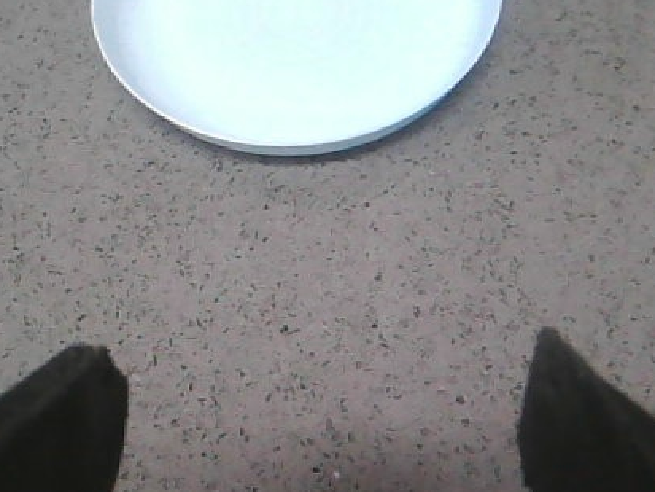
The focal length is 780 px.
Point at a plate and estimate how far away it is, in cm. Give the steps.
Location: (282, 15)
Edges: (93, 16), (498, 16)
Apparent size = 498 - 93 = 405 px
Real size ≈ 18.0 cm
Depth = focal length * real size / apparent size = 780 * 18.0 / 405 = 34.7 cm
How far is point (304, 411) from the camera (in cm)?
27.6
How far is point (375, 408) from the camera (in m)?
0.274
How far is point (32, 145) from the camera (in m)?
0.342
